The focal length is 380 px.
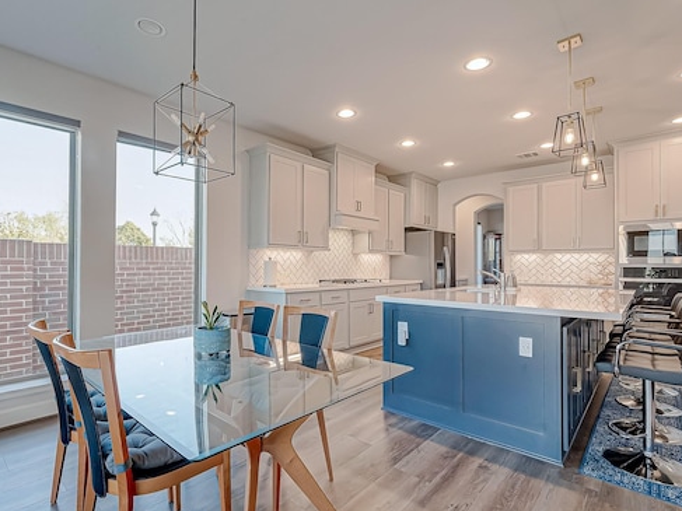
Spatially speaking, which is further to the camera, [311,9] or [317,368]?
[311,9]

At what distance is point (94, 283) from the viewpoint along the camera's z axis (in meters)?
3.08

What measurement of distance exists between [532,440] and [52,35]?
4.09m

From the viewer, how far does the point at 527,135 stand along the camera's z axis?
470cm

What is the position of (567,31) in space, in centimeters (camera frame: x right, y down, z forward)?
(146, -145, 260)

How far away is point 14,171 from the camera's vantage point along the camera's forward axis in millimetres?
2764

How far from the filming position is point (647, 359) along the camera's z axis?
2.45 metres

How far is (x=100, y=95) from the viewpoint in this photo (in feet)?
10.3

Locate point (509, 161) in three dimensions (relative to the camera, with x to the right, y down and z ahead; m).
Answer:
(2.48, -1.40, 5.92)

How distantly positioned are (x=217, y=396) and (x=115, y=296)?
2.28m

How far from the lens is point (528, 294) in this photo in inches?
135

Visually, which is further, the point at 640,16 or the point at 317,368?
the point at 640,16

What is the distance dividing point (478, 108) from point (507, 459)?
304 cm

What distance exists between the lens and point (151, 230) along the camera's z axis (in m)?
3.57

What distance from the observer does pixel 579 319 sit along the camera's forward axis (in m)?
2.72

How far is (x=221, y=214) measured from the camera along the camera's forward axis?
410 centimetres

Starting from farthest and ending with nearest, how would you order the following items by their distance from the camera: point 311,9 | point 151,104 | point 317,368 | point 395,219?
point 395,219 → point 151,104 → point 311,9 → point 317,368

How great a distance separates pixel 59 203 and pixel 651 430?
4.38 meters

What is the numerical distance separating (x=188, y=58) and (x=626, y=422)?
4.15 metres

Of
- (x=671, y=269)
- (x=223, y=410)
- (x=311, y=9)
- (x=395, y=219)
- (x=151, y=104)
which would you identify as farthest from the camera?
(x=395, y=219)

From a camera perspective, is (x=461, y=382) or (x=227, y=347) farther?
(x=461, y=382)

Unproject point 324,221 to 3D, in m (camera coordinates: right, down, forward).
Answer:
(-0.23, -0.43, 4.95)

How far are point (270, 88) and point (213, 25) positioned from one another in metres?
0.96
